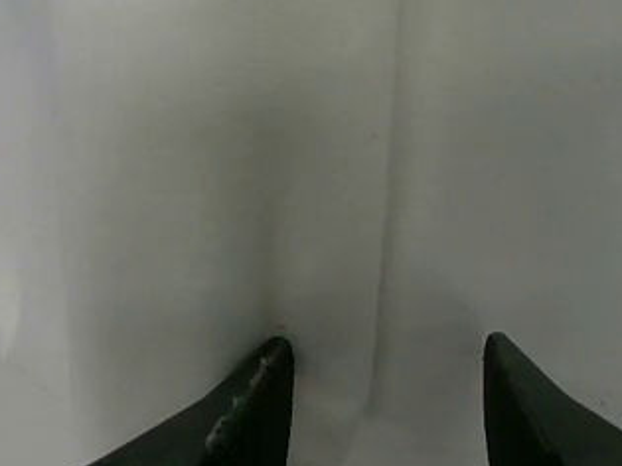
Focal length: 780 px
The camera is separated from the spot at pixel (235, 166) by 160mm.
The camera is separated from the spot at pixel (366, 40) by 141mm.
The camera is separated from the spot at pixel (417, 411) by 163mm.
